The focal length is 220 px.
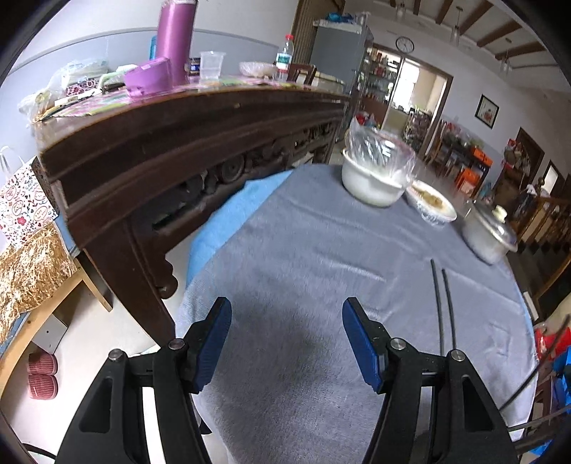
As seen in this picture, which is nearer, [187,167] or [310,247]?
[187,167]

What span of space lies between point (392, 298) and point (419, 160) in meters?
4.18

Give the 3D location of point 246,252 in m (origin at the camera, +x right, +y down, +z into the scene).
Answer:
(-0.052, 0.011, 0.296)

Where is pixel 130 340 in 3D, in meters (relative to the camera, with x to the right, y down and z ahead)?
(-0.625, 0.384, 0.659)

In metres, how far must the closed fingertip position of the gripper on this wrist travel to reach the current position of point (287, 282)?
0.15

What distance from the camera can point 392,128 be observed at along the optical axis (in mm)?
3827

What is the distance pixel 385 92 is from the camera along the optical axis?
3170mm

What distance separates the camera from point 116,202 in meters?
0.17

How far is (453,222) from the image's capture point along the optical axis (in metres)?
0.51

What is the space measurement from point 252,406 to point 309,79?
1.39 metres

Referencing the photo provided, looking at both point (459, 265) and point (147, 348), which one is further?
point (147, 348)

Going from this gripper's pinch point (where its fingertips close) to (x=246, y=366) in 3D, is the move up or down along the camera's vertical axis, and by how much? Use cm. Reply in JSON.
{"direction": "down", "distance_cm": 8.7}

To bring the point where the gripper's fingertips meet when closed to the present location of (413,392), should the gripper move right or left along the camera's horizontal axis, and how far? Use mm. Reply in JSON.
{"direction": "right", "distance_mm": 41}

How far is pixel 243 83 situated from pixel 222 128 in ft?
0.45

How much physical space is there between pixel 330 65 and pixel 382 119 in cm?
205.7

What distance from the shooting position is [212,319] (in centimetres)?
9.2

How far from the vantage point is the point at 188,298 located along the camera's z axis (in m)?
0.23

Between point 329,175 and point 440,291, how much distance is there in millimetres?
367

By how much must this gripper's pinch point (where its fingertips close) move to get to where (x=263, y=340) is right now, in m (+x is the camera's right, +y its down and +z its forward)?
(-0.023, 0.067, 0.087)

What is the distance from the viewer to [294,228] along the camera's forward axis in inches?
13.82

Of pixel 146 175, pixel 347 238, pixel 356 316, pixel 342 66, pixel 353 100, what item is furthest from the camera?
pixel 353 100

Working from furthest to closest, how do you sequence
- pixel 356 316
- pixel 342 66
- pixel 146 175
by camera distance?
pixel 342 66 > pixel 146 175 > pixel 356 316

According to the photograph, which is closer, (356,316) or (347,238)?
(356,316)

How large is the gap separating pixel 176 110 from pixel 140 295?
0.822 feet

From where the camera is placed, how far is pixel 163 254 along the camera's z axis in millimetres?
286

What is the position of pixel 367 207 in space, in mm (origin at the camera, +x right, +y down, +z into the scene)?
(180, -81, 448)

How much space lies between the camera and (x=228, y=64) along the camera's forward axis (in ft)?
3.83
